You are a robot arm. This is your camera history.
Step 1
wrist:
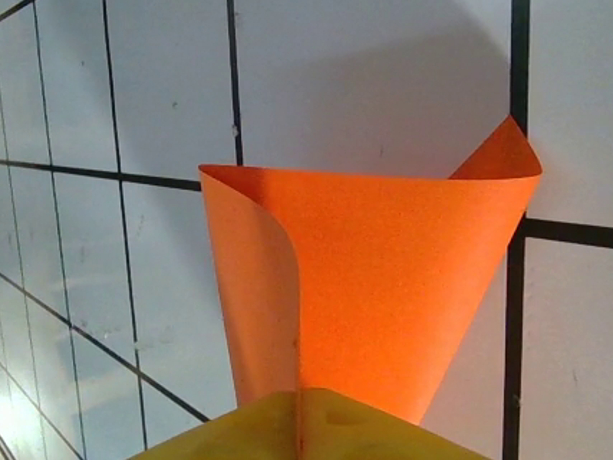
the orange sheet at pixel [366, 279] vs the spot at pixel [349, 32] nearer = orange sheet at pixel [366, 279]
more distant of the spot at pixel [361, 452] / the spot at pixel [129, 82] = spot at pixel [129, 82]
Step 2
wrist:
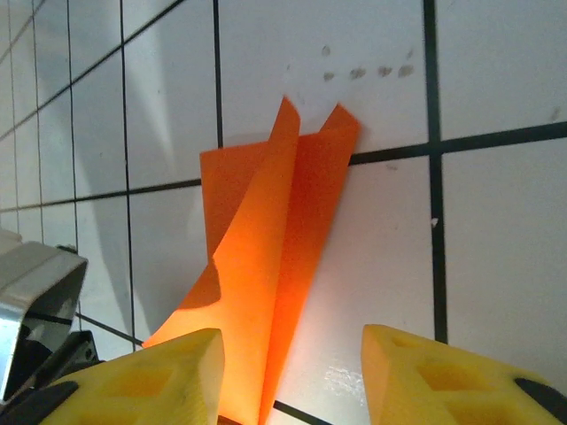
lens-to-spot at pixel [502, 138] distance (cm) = 9.3
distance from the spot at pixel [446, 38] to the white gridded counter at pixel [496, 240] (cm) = 6.0
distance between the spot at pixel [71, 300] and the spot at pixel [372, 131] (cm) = 14.3
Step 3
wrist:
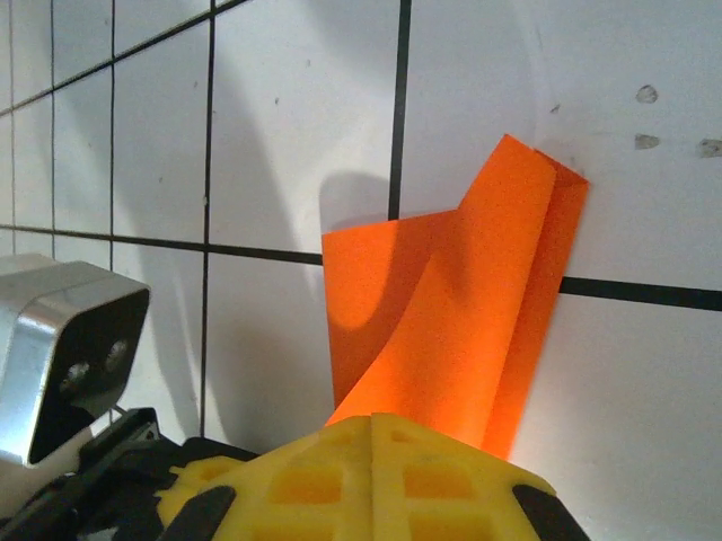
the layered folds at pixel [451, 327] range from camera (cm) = 11.3
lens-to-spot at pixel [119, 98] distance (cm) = 24.7
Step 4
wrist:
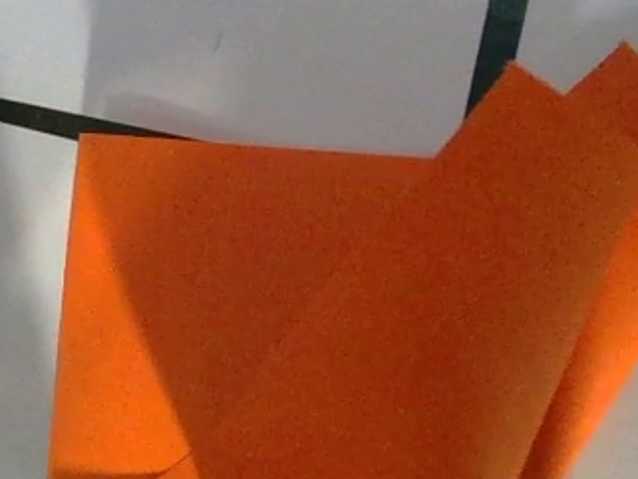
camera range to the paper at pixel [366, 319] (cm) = 8.1
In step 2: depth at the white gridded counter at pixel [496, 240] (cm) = 9.4
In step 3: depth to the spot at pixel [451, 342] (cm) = 11.3
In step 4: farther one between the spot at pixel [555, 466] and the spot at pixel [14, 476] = spot at pixel [14, 476]
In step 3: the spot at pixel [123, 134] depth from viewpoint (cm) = 24.4
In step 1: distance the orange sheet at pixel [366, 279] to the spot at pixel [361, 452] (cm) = 4.3
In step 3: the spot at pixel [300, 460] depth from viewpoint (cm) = 7.2
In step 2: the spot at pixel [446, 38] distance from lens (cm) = 10.1
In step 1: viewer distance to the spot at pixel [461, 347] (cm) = 13.8
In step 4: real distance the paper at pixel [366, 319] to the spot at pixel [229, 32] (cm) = 4.2
